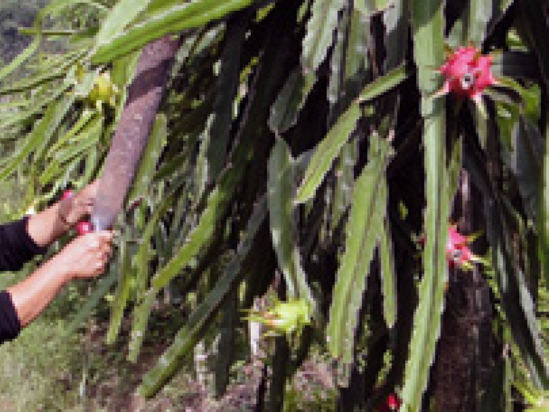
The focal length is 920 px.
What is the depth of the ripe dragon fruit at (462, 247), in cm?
107.8
